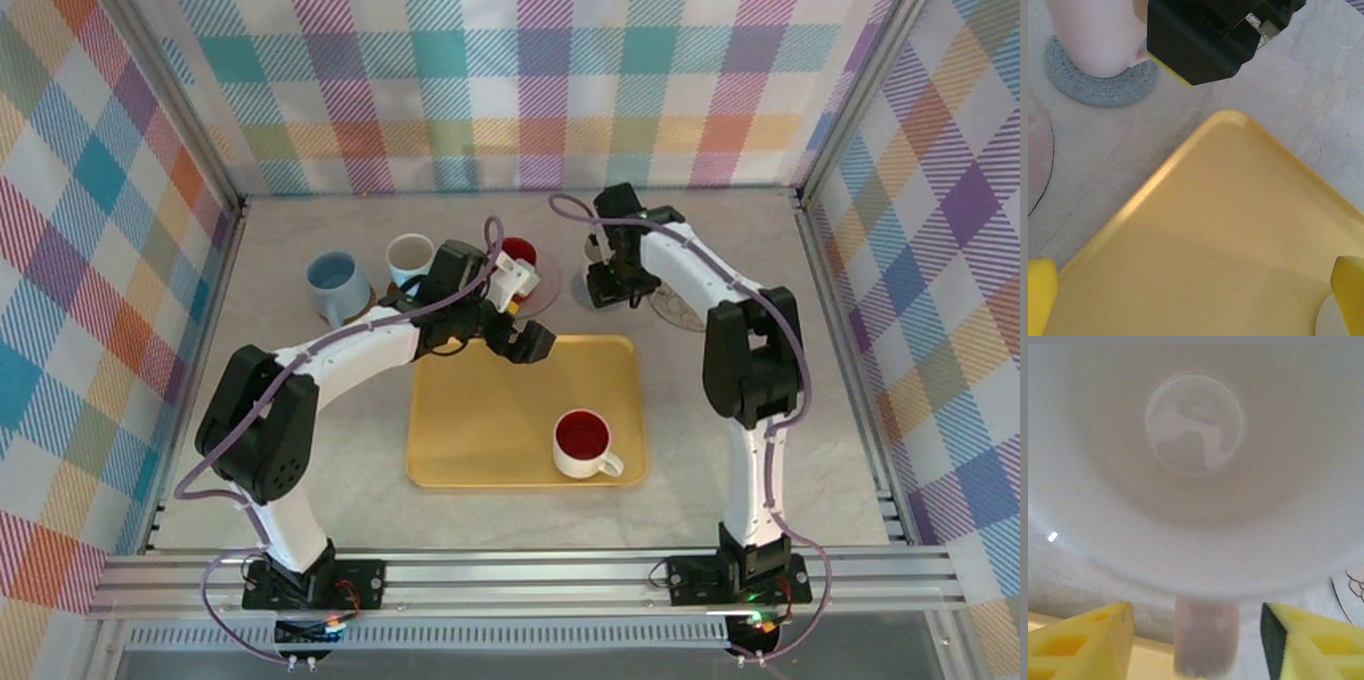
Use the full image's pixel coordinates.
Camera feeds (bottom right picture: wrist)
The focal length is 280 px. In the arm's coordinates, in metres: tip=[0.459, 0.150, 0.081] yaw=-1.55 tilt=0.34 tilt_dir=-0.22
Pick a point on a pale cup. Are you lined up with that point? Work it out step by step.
Pale cup: at (1193, 435)
Where the gripper would land: (1187, 561)
Offset right in the image ≈ 0.003 m
Offset up in the image ≈ 0.068 m
Image right, in the arm's axes = (cos(yaw), sin(yaw)) = (cos(-1.55), sin(-1.55)) = (0.021, -1.000)
Image up, in the arm's axes = (-sin(yaw), cos(yaw)) = (1.000, 0.021)
Move = offset right × image right + offset up × image up = 0.003 × (0.021, -1.000) + 0.068 × (1.000, 0.021) = (0.068, -0.002) m
New position = tip + move = (0.459, 0.150) + (0.068, -0.002) = (0.527, 0.148) m
Distance to move = √(0.068² + (-0.002)²) = 0.068 m
Lined up (within 0.02 m)? 0.068 ≥ 0.02, so no
